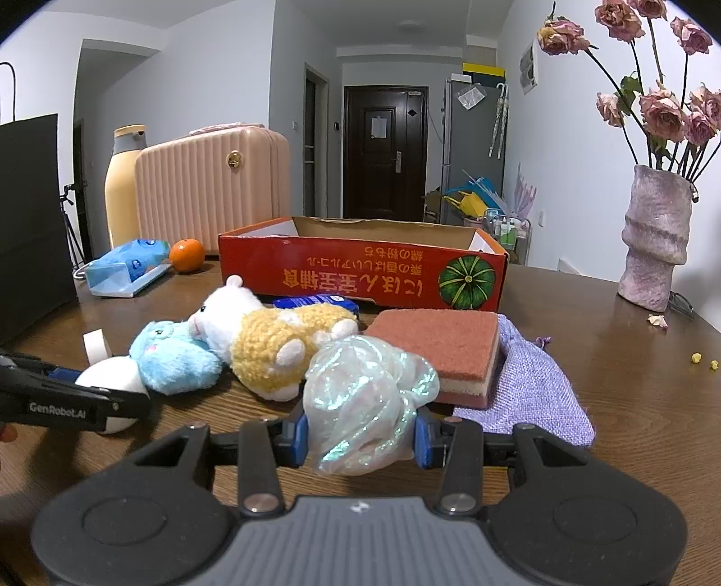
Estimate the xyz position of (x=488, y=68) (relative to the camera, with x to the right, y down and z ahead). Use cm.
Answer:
(116.5, -235.2, 224.4)

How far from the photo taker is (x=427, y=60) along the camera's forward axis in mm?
3461

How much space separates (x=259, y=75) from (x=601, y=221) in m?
2.71

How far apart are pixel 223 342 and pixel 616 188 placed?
3.935ft

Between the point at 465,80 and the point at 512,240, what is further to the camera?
the point at 465,80

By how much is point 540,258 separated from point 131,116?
3.96m

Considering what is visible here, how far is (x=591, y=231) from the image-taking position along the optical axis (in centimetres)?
101.7

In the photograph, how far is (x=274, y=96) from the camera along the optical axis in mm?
2307

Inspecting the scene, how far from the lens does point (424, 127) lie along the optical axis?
13.103ft

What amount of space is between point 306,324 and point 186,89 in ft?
11.06

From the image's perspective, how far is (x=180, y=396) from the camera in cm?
22.9

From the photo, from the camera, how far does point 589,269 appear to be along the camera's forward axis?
1035mm

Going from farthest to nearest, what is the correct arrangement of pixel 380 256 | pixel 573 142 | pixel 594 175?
pixel 573 142 > pixel 594 175 > pixel 380 256

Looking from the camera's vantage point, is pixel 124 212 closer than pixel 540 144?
Yes

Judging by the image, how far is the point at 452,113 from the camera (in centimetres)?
242.7

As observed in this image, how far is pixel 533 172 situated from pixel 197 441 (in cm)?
221.0

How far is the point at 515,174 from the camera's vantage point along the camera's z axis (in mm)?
2164

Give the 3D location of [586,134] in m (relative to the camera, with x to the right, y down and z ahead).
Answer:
(0.912, -0.773, 0.968)

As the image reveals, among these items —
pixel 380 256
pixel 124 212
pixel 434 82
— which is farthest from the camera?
pixel 434 82

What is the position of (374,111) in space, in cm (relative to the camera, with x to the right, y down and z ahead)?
(18.0, -298.3, 401.1)

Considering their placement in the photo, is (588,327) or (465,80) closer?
(588,327)

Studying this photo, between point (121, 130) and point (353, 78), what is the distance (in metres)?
4.50

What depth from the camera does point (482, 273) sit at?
31.9 centimetres
